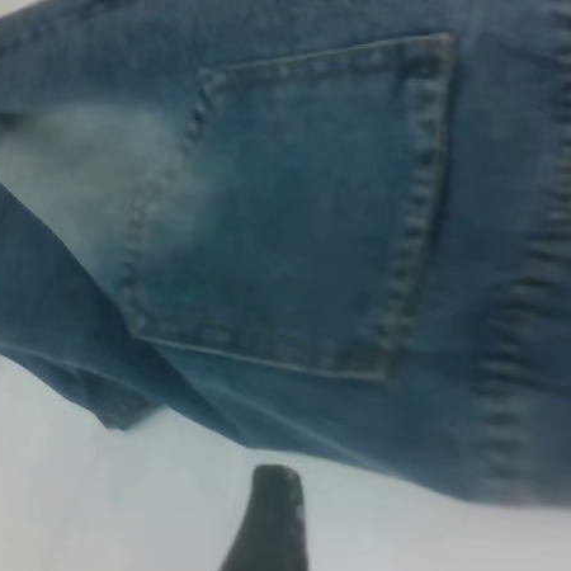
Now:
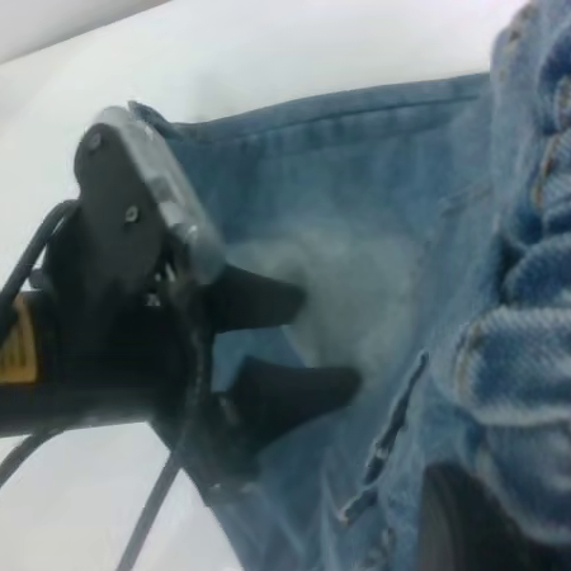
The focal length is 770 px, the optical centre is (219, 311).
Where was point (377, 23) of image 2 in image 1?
out of view
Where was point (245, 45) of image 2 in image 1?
out of view
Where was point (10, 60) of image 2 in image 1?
out of view
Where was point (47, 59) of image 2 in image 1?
out of view
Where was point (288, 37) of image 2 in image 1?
out of view
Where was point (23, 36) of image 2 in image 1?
out of view
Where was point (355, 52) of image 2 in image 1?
out of view
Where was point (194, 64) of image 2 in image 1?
out of view
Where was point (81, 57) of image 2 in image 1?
out of view
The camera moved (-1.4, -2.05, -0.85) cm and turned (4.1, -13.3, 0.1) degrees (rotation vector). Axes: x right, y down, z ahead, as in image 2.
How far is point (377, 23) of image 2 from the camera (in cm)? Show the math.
Match in image 1: out of view, so can't triangulate
Estimated depth ≈ 40.6 cm
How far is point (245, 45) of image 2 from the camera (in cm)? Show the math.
Match in image 1: out of view, so can't triangulate
Estimated depth ≈ 51.0 cm
